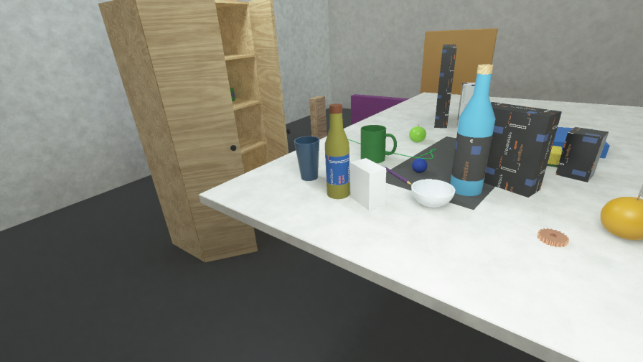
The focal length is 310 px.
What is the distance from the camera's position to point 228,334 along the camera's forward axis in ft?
4.100

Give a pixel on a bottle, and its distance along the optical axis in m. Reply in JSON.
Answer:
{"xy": [337, 156], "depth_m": 0.748}

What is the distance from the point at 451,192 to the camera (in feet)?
2.435

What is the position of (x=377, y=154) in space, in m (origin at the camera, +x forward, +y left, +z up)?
(0.984, -0.176, 0.082)

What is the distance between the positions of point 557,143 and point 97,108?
2794mm

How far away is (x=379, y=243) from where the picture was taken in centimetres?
62.5

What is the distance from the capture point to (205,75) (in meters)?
1.299

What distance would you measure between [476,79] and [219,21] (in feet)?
4.880

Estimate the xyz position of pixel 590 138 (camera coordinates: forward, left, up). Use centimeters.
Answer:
(77.7, -66.4, 10.5)

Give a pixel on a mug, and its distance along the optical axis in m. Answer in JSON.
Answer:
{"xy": [375, 143], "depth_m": 0.966}

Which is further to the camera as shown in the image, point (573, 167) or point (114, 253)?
point (114, 253)

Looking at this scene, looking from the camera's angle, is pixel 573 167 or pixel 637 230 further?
pixel 573 167

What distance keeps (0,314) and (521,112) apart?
214.6 cm

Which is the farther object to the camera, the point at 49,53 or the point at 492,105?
the point at 49,53

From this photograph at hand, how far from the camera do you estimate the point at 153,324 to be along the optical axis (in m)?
1.313

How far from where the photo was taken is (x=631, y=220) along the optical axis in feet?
1.847

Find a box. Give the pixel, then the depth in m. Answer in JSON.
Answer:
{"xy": [581, 154], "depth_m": 0.800}

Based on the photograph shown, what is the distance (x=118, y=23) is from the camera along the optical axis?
126.5cm

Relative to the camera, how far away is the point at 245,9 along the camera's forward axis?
1569 mm

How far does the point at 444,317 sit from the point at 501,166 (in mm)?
761
